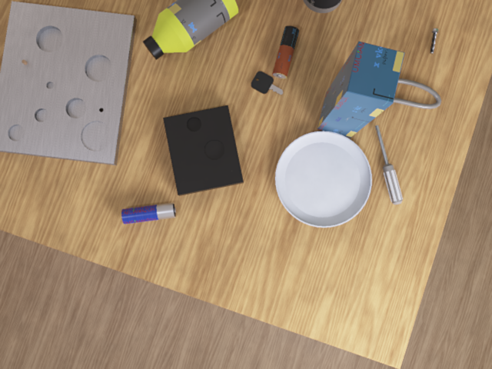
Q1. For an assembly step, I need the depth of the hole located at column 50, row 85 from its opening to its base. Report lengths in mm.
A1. 5

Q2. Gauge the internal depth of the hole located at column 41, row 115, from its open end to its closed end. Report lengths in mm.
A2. 7

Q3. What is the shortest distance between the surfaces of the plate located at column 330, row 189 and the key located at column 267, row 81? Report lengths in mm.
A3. 67

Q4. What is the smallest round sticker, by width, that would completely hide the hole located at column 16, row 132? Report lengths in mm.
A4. 23

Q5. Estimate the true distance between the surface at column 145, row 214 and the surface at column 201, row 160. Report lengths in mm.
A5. 104

